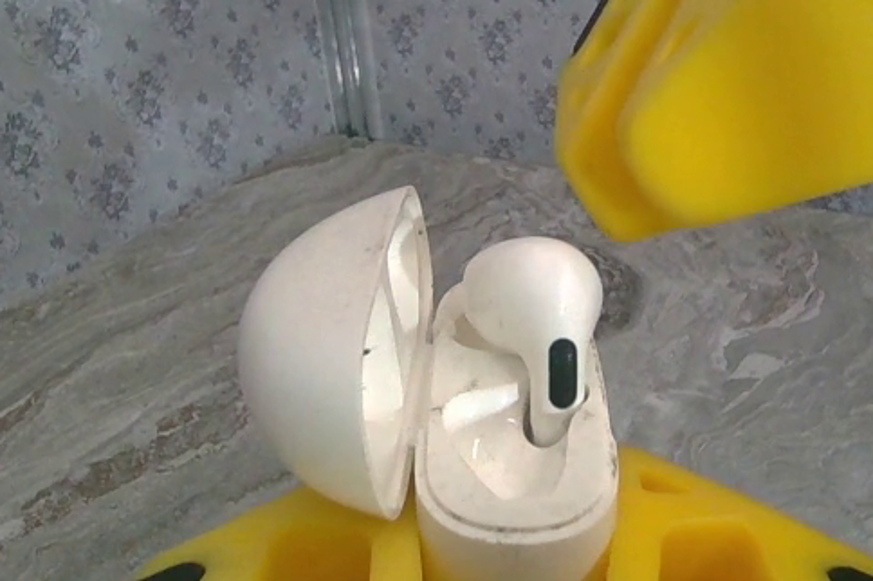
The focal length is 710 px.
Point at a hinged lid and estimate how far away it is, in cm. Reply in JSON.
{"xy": [332, 334], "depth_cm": 6.3}
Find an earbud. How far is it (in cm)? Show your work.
Pixel: (532, 289)
Edge pixels: (504, 243), (585, 396)
Size in the image = √((585 − 504)² + (396 − 243)²) = 173 px
True size ≈ 1.9 cm
Depth = focal length × true size / size in the image = 710 × 1.9 / 173 = 7.8 cm
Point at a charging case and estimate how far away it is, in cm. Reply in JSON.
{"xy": [372, 394], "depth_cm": 6.2}
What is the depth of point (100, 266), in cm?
55.7
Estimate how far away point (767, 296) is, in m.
0.482
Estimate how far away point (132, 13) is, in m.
0.590
